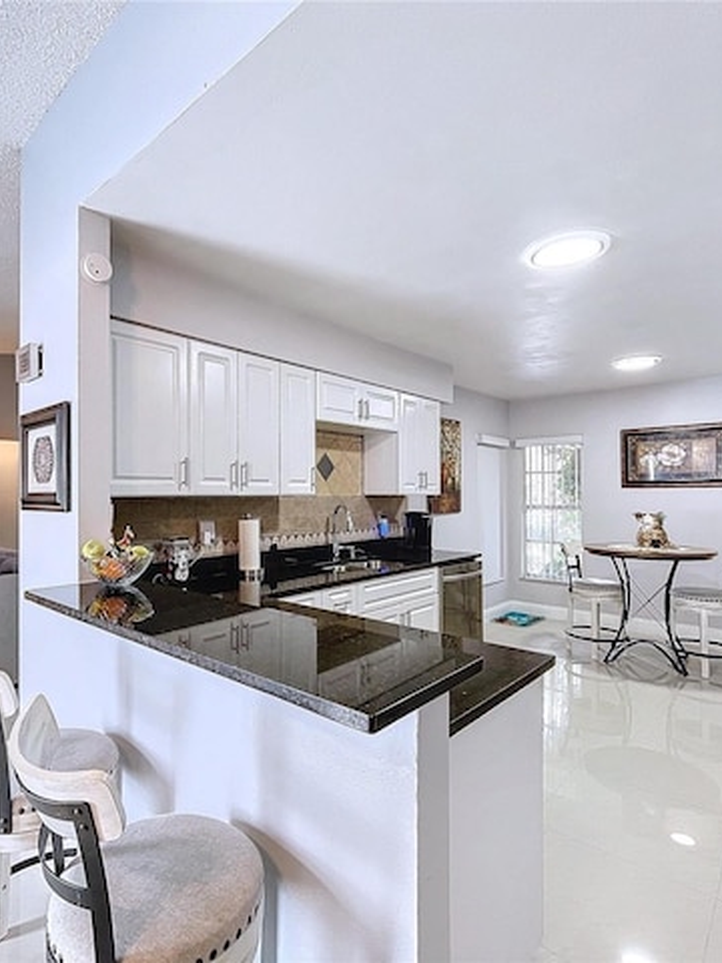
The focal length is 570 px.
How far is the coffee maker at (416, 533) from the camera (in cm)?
465.2
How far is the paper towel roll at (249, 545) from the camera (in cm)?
337.1
